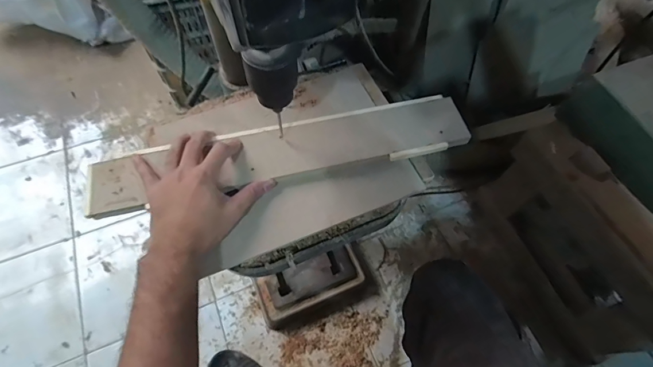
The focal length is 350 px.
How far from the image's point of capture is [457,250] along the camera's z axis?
931mm

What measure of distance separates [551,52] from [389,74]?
1.508 feet

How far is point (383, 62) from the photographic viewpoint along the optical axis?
1050 mm

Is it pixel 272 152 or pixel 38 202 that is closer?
pixel 272 152

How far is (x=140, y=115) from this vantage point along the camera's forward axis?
3.673 ft

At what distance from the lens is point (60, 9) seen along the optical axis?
1.127 m

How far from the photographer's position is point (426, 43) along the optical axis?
97.6 centimetres

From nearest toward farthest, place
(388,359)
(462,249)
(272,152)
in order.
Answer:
(272,152), (388,359), (462,249)

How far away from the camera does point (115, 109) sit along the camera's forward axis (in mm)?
1128

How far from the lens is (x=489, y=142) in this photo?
912 millimetres

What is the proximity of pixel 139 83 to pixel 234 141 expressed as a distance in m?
0.932

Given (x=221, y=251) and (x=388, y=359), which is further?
(x=388, y=359)

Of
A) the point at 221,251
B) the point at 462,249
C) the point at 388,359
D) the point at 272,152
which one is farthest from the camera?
the point at 462,249

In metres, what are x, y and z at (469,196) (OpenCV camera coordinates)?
(0.400, 0.036, 0.994)

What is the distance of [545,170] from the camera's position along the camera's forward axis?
26.51 inches

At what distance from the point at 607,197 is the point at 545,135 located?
5.97 inches

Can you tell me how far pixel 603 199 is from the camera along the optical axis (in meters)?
0.625

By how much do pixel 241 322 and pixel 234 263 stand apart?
0.523 meters

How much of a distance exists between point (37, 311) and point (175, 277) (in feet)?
2.631

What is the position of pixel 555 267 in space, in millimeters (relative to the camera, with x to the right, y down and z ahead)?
(535, 196, 827)

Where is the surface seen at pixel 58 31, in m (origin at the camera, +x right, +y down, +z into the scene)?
(-0.945, -0.535, 1.249)

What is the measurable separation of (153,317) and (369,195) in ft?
0.832

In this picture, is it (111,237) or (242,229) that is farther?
(111,237)
